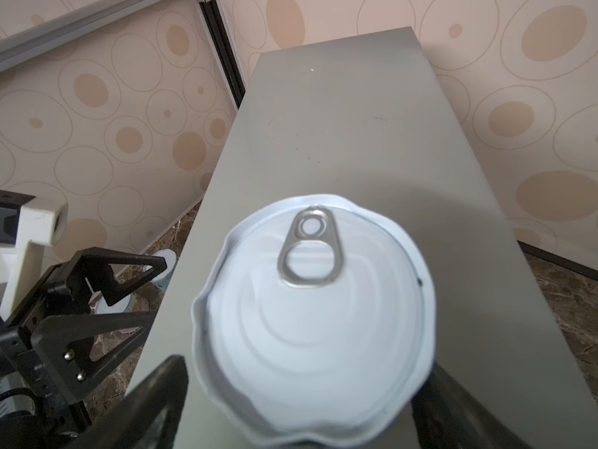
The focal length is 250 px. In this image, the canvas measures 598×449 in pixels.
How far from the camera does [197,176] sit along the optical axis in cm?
78.2

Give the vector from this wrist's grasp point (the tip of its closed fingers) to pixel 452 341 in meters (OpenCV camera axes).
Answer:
(0.074, 0.002, 0.024)

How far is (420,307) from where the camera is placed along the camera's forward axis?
0.082 meters

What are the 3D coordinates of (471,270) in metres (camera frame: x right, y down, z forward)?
(0.093, 0.023, 0.136)

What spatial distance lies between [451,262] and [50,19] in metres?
0.688

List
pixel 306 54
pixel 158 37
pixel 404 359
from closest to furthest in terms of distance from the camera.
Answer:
pixel 404 359
pixel 306 54
pixel 158 37

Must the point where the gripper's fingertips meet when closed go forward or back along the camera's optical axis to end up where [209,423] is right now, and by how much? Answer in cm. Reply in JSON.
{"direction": "forward", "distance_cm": 2.3}

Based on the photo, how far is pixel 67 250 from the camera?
0.580 metres

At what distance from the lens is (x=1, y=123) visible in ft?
1.420

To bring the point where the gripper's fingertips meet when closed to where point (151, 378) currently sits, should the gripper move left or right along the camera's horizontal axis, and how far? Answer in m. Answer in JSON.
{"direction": "left", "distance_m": 0.044}

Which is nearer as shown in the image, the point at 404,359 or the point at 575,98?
the point at 404,359

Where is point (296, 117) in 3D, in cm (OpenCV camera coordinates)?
(-0.2, -10.1, 25.4)

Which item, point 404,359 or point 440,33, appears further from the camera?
point 440,33

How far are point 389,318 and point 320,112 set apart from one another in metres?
0.216

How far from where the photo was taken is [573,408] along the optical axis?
3.87 inches

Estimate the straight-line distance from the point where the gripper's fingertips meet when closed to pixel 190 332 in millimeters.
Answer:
78

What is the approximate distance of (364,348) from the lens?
0.260ft

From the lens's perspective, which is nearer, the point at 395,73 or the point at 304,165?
the point at 304,165

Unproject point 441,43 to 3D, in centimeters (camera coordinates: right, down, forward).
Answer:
(22.4, -26.7, 39.6)

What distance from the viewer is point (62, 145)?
1.655 feet

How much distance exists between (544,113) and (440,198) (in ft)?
1.214

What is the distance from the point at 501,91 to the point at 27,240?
0.596 m

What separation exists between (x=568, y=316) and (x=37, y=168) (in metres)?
0.992

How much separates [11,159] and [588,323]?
3.382 feet

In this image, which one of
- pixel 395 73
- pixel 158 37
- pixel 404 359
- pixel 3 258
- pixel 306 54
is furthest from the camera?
pixel 158 37

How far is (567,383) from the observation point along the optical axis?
103 mm

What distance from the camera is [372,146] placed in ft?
0.686
